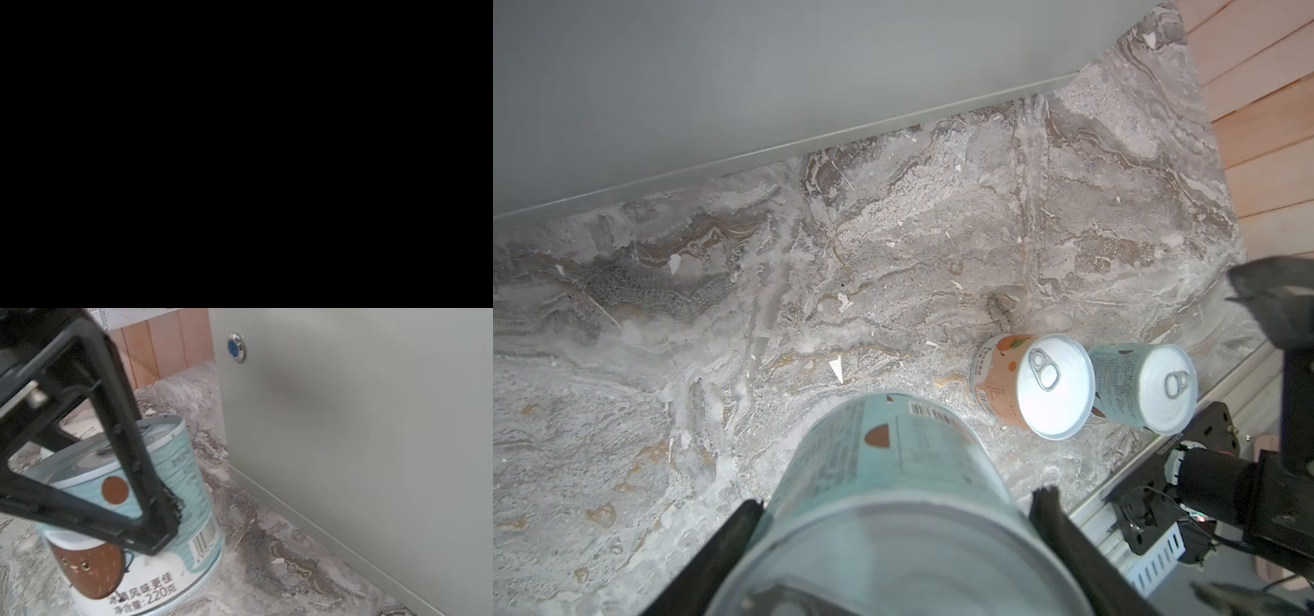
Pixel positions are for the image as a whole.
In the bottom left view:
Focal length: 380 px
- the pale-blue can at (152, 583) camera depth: 154 millimetres
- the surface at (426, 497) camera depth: 262 millimetres
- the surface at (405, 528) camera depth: 290 millimetres
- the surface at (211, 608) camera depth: 348 millimetres
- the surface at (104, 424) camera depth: 123 millimetres
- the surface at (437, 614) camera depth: 301 millimetres
